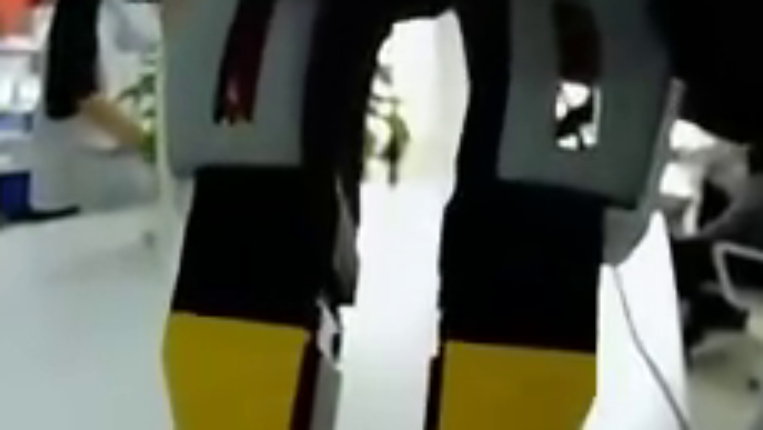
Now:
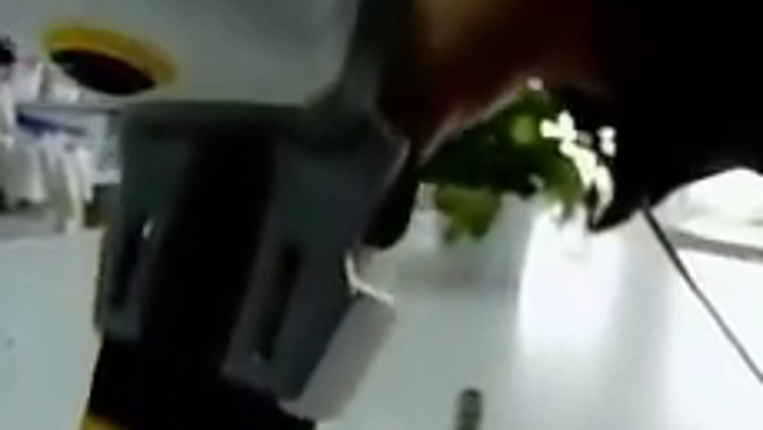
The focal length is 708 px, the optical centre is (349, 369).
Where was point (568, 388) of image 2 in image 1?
[368, 371]
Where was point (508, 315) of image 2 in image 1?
hidden
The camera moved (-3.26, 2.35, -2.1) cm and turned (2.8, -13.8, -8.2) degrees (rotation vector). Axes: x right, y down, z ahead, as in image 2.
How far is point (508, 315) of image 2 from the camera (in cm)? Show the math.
Match in image 1: hidden, so can't triangulate
Depth ≈ 79.0 cm
